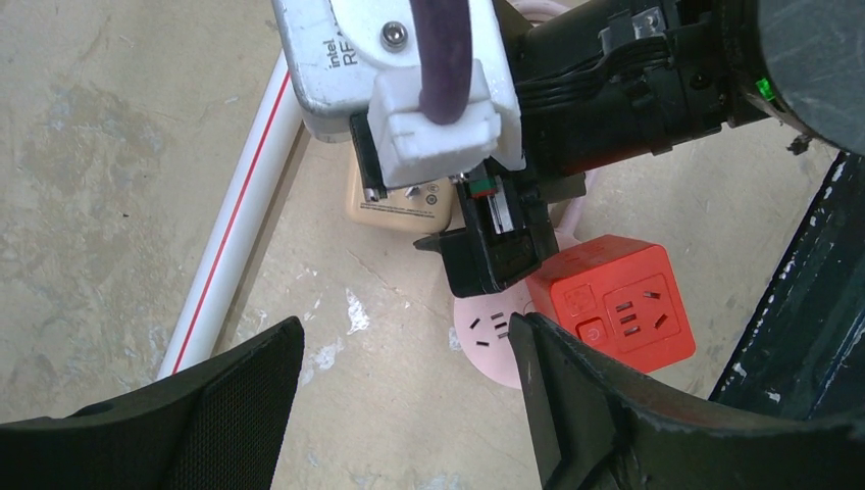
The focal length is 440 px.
If an object at the centre and the red square socket adapter seen at [602, 288] were listed from left to right, would the red square socket adapter seen at [602, 288] be listed after or before the centre object?
after
Does the right half of the photo contain less or more of the red square socket adapter seen at [602, 288] than the left half?
more
